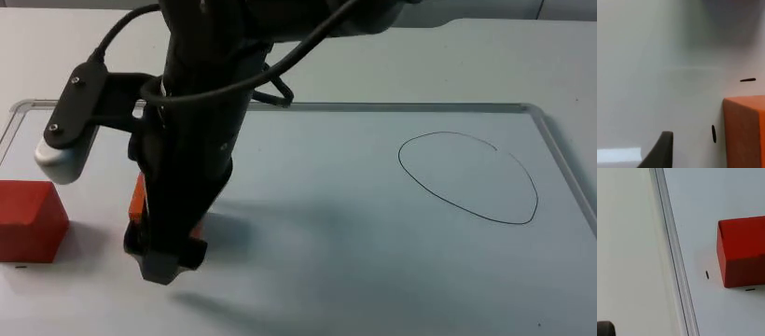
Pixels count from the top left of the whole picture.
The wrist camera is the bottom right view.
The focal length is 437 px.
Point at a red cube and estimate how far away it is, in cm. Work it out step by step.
Location: (748, 251)
Endpoints: (745, 218), (751, 284)
Size in pixels = √((751 − 745)² + (284 − 218)²) = 66 px
Actual size ≈ 6.7 cm
Depth = focal length × actual size ÷ size in pixels = 437 × 6.7 ÷ 66 = 44.4 cm
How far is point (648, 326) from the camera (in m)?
0.432
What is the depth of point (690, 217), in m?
0.516
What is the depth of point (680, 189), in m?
0.550
